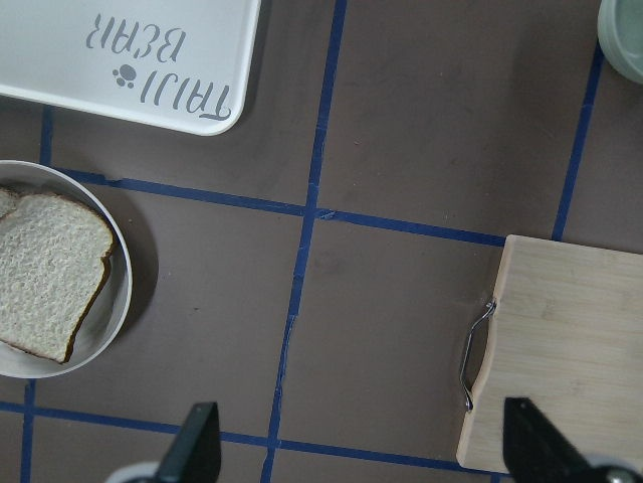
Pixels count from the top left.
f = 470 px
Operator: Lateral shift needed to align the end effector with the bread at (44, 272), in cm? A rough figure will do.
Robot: 25 cm left
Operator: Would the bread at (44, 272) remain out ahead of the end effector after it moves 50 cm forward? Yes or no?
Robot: no
